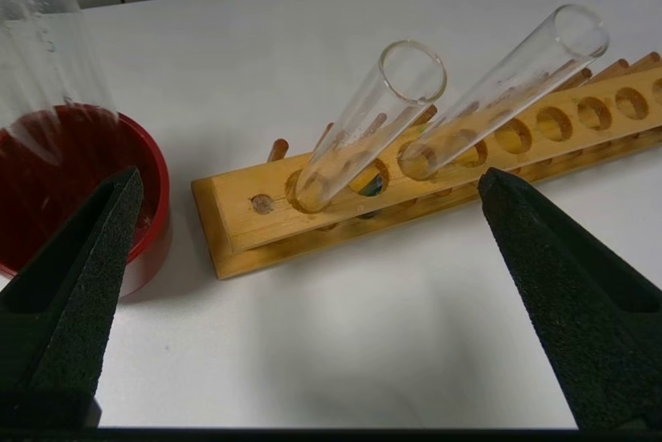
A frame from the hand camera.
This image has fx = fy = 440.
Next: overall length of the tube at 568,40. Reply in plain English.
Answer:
I'd say 98 mm.
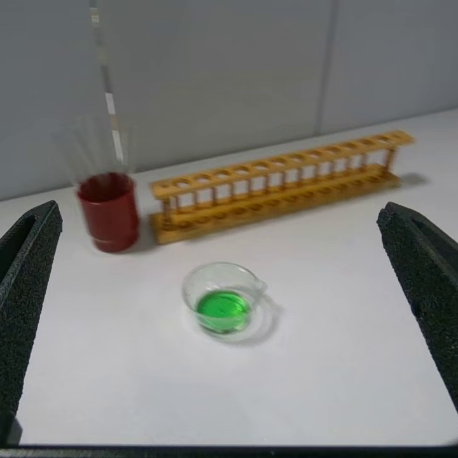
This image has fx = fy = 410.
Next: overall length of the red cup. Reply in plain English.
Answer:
I'd say 108 mm.
